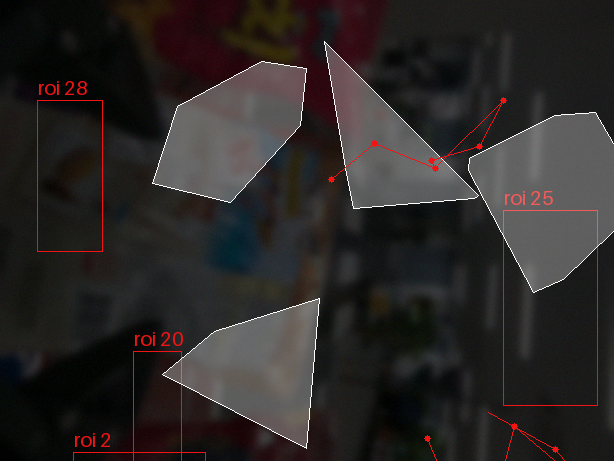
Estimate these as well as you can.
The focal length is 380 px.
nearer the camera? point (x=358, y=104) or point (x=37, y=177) point (x=37, y=177)
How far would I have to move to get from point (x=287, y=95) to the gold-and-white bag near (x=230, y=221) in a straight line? roughly 0.081 m
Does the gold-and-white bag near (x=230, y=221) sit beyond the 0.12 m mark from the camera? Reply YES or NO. YES
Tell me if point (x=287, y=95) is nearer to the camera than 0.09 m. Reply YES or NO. NO
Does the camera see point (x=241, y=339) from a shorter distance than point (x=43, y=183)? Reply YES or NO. NO
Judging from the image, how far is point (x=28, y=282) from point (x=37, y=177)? roughly 0.049 m
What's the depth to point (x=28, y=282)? roughly 0.172 m
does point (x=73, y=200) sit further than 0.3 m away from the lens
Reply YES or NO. NO
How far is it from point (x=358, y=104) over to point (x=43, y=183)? roughly 0.177 m
